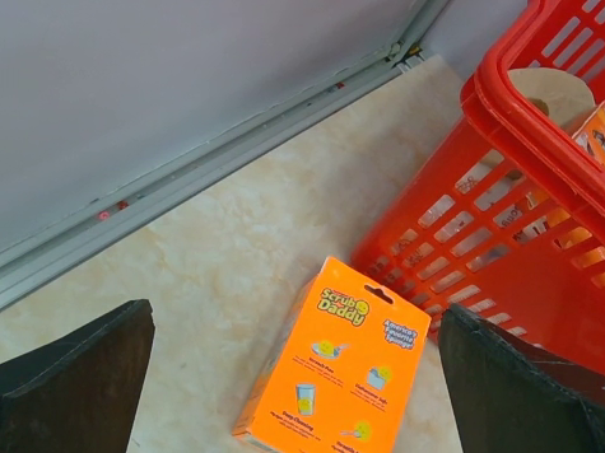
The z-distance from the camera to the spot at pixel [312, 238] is 44.9 centimeters.
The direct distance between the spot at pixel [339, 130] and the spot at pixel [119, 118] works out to 23.0 centimeters.
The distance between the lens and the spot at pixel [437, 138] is 57.3 centimeters.
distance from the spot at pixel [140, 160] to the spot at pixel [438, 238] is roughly 26.7 centimeters
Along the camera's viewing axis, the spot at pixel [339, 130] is 51.9 centimeters out.
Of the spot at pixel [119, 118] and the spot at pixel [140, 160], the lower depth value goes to the spot at pixel [119, 118].
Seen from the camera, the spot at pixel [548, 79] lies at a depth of 45.3 centimeters.
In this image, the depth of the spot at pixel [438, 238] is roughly 34.1 centimeters.
